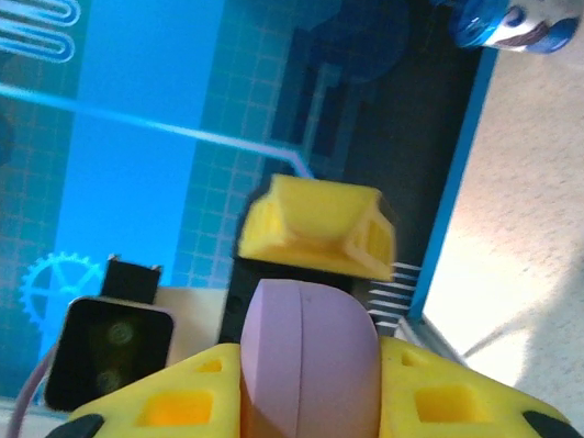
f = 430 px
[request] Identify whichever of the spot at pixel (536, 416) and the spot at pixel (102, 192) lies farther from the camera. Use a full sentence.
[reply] In terms of distance to the camera, between the spot at pixel (536, 416) and the spot at pixel (102, 192) the larger belongs to the spot at pixel (102, 192).
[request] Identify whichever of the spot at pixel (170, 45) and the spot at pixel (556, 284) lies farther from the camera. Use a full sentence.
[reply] In terms of distance to the camera, between the spot at pixel (170, 45) and the spot at pixel (556, 284) the larger belongs to the spot at pixel (170, 45).
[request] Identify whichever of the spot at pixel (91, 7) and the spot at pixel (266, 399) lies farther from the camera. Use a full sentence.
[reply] In terms of distance to the camera, between the spot at pixel (91, 7) and the spot at pixel (266, 399) the larger belongs to the spot at pixel (91, 7).
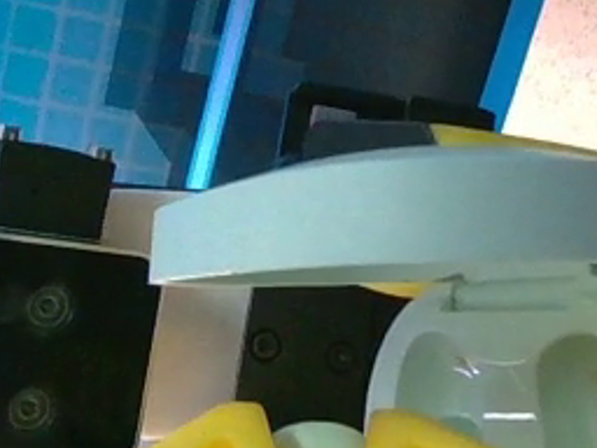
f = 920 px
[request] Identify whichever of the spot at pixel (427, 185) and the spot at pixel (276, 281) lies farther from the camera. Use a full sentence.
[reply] In terms of distance to the camera, between the spot at pixel (427, 185) and the spot at pixel (276, 281) the larger belongs to the spot at pixel (276, 281).
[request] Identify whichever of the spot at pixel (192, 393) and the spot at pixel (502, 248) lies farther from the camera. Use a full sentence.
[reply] In terms of distance to the camera, between the spot at pixel (192, 393) and the spot at pixel (502, 248) the larger belongs to the spot at pixel (192, 393).
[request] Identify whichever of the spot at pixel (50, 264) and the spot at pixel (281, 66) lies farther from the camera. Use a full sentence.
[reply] In terms of distance to the camera, between the spot at pixel (50, 264) and the spot at pixel (281, 66) the larger belongs to the spot at pixel (281, 66).
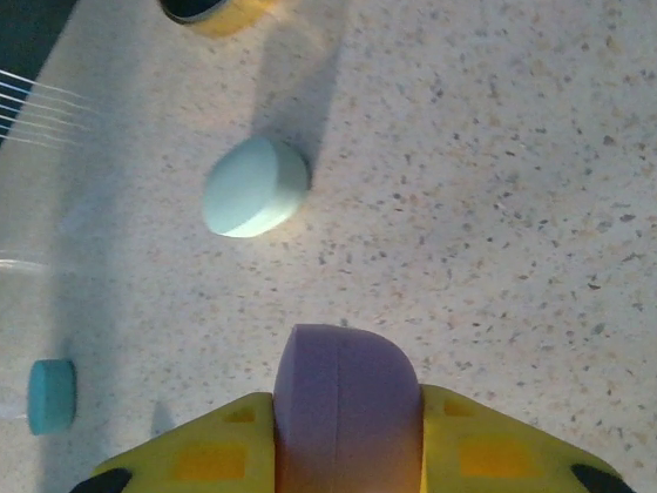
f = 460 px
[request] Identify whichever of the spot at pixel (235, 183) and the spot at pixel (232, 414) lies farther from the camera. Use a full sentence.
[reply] In terms of distance to the camera, between the spot at pixel (235, 183) and the spot at pixel (232, 414) the larger belongs to the spot at pixel (235, 183).
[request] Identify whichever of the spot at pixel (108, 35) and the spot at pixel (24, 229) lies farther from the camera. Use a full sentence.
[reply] In terms of distance to the camera, between the spot at pixel (108, 35) and the spot at pixel (24, 229) the larger belongs to the spot at pixel (24, 229).
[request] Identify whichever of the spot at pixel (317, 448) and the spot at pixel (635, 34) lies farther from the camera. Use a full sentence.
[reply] In terms of distance to the camera, between the spot at pixel (317, 448) and the spot at pixel (635, 34) the larger belongs to the spot at pixel (635, 34).
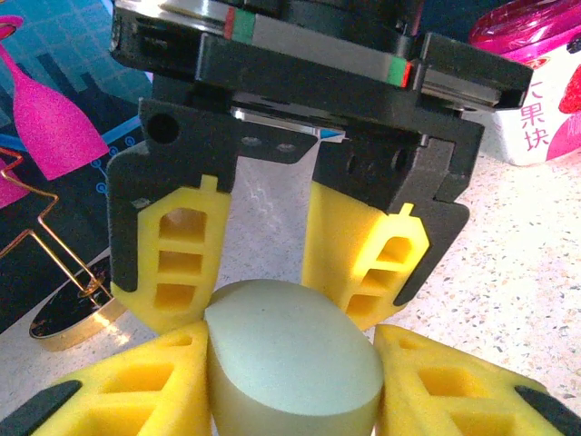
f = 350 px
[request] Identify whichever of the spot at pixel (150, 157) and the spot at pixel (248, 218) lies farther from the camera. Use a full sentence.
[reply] In terms of distance to the camera, between the spot at pixel (150, 157) and the spot at pixel (248, 218) the larger belongs to the spot at pixel (248, 218).
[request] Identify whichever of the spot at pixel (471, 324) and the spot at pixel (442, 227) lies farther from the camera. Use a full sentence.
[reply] In terms of distance to the camera, between the spot at pixel (471, 324) and the spot at pixel (442, 227) the larger belongs to the spot at pixel (471, 324).
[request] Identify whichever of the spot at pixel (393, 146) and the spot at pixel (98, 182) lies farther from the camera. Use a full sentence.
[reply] In terms of distance to the camera, between the spot at pixel (393, 146) and the spot at pixel (98, 182) the larger belongs to the spot at pixel (98, 182).
